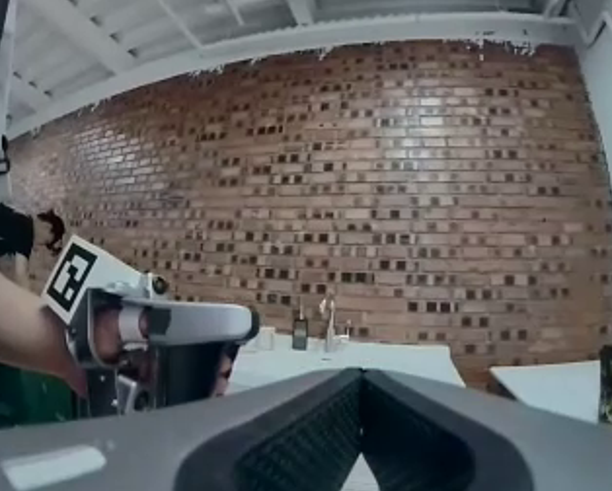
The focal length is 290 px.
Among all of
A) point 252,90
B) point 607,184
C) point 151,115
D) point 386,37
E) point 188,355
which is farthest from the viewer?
point 151,115

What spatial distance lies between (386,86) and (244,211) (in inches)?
39.95

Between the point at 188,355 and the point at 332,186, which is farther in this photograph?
the point at 332,186

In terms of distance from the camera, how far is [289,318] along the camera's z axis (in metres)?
1.412

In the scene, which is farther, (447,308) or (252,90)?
(252,90)

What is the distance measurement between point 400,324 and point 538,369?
2.043ft

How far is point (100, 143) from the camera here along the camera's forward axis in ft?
7.218

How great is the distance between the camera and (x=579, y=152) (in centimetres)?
101.3

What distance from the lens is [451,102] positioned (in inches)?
50.15

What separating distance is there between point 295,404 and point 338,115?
1584mm

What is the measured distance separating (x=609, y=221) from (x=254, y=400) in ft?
5.412

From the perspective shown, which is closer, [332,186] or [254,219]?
[332,186]

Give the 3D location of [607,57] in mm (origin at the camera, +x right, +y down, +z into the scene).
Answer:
(1407, -908, 795)

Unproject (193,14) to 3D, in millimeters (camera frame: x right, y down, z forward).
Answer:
(-914, -1691, 1845)

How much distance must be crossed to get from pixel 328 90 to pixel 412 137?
0.561 meters

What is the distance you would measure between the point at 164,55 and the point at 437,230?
2.736 m

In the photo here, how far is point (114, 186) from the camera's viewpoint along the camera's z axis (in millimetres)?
2024

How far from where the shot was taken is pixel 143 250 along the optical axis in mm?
1810

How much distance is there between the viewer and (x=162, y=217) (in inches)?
70.39

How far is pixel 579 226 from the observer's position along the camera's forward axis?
3.240 ft

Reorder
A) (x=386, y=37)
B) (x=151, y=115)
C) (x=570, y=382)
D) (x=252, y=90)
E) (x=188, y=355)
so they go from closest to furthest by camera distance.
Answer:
(x=188, y=355), (x=570, y=382), (x=386, y=37), (x=252, y=90), (x=151, y=115)

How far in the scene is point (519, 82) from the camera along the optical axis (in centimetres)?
115.8

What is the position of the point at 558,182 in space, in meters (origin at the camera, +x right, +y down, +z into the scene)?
(1.161, -0.286, 1.044)
